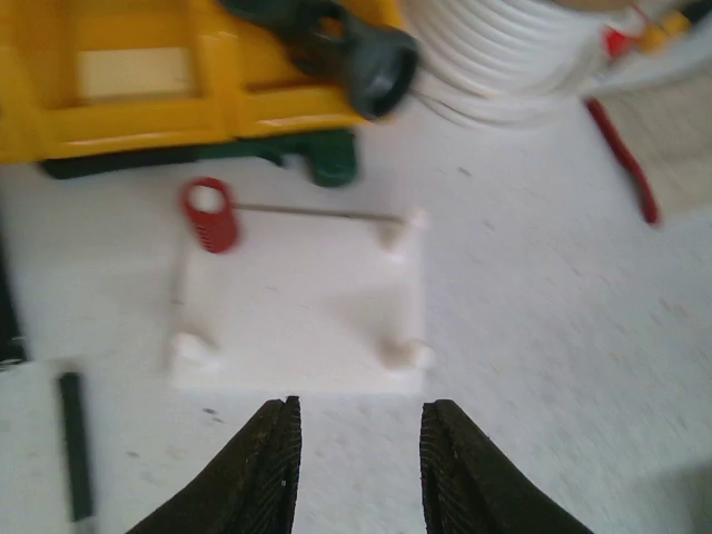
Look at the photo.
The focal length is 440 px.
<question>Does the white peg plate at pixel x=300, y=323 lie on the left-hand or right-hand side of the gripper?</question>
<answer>left</answer>
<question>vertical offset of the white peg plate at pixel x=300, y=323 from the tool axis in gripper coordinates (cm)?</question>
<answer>down: 8.8 centimeters</answer>
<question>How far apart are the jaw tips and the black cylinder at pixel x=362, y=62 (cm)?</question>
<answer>23.0 centimeters</answer>
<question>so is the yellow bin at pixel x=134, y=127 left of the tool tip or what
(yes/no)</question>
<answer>yes</answer>
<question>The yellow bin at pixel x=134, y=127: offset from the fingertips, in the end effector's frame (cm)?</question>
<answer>left: 15.2 centimeters, up: 3.6 centimeters and forward: 21.8 centimeters</answer>
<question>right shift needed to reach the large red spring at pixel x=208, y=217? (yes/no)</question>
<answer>no</answer>
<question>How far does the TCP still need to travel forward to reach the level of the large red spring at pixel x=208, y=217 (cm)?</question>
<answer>15.8 centimeters</answer>
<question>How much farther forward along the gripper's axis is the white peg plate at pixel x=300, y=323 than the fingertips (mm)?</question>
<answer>180 millimeters</answer>
